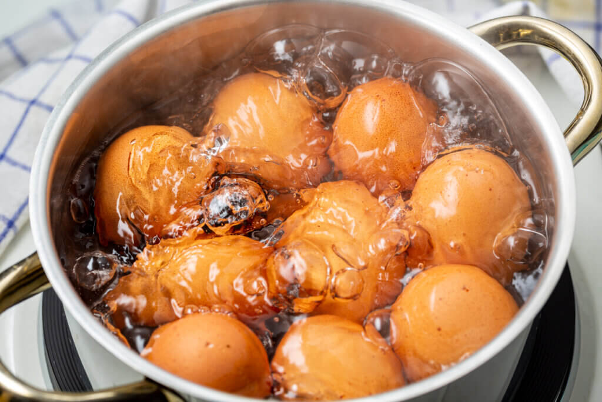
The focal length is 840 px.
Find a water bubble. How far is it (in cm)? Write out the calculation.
Position in the image: (458, 109)
Edges: (422, 62), (504, 152)
Size in the image = √((504 - 422)² + (152 - 62)²) = 122 px
Actual size ≈ 4.6 cm
Distance = focal length · actual size / size in the image = 840 · 4.6 / 122 = 31.7 cm
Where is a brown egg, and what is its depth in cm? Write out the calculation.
Position in the image: (193, 280)
Edges: (105, 296), (260, 269)
Size in the image = √((260 - 105)² + (296 - 269)²) = 157 px
Actual size ≈ 5.2 cm
Distance = focal length · actual size / size in the image = 840 · 5.2 / 157 = 27.8 cm
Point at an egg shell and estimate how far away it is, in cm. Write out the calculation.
Position in the image: (469, 211)
Edges: (454, 152), (499, 280)
Size in the image = √((499 - 454)² + (280 - 152)²) = 136 px
Actual size ≈ 4.5 cm
Distance = focal length · actual size / size in the image = 840 · 4.5 / 136 = 27.8 cm
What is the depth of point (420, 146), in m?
0.304
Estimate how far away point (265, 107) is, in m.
0.308
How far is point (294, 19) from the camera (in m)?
0.323
